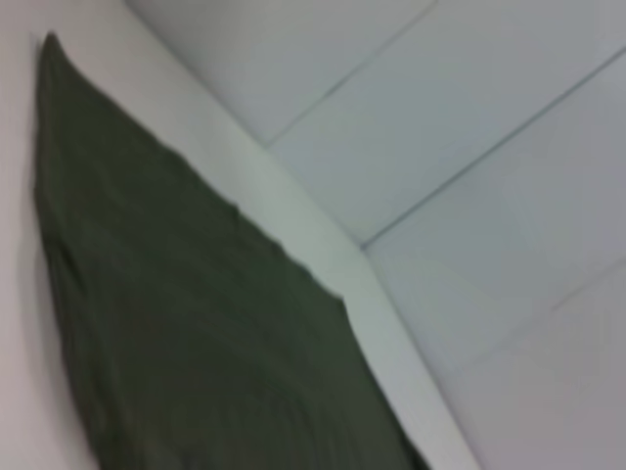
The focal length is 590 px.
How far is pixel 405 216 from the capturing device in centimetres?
129.1

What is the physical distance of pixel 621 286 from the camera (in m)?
0.981

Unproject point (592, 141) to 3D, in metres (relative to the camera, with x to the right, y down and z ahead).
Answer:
(0.541, -0.184, 1.140)

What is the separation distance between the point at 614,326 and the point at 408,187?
0.468 meters

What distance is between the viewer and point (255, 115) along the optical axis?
103.8 cm

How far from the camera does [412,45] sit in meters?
1.043

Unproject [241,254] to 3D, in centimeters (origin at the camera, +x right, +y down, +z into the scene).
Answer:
(-6.8, 1.6, 61.8)

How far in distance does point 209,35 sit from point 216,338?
63.3 cm

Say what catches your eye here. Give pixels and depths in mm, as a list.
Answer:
- pale tiled floor (489, 147): 1237 mm

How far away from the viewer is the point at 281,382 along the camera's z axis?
1.606 feet

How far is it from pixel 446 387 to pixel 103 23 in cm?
79.7

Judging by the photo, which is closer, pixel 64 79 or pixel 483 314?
pixel 64 79

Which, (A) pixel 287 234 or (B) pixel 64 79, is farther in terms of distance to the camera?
(A) pixel 287 234

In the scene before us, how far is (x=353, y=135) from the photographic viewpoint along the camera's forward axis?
1.122 meters

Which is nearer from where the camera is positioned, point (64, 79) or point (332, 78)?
point (64, 79)

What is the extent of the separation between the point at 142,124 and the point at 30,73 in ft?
0.463

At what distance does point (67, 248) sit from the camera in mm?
358

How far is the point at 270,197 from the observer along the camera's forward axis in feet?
2.925
